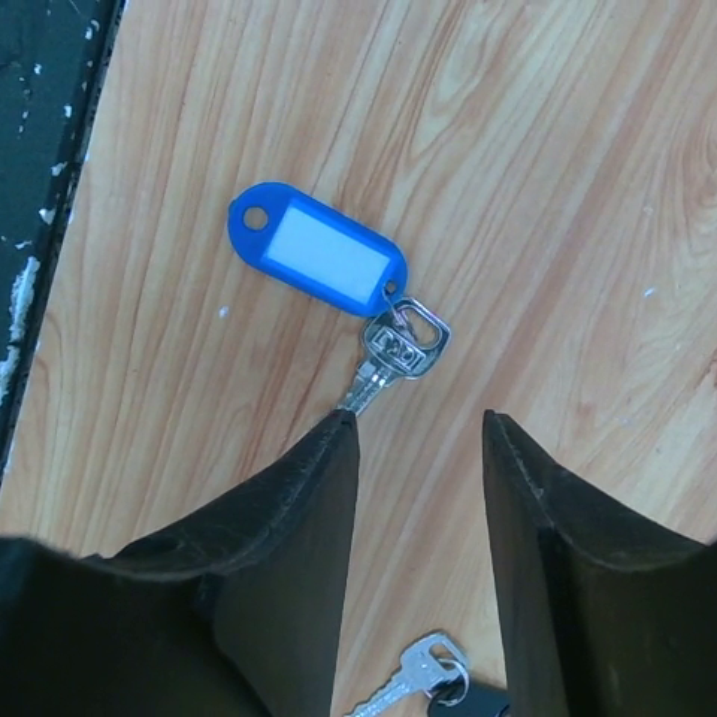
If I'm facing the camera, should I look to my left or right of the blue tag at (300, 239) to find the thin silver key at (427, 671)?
Left.
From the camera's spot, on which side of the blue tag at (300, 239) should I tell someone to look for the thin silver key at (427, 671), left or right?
Right.
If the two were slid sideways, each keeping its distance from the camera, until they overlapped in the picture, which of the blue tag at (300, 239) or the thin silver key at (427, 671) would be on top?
The blue tag.
